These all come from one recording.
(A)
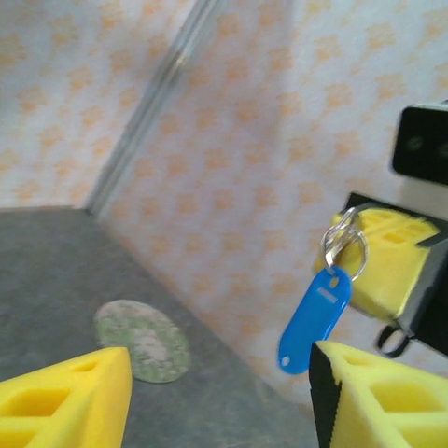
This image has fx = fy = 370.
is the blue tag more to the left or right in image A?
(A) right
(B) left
A

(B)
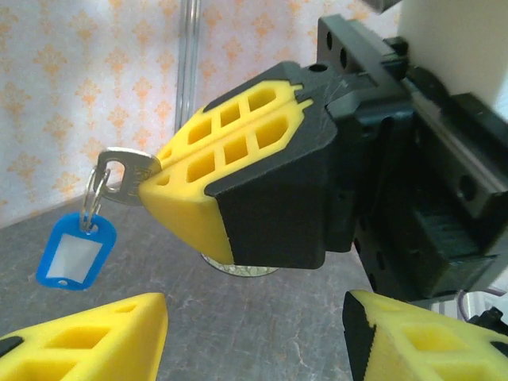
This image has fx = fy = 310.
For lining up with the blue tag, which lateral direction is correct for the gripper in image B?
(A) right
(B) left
B

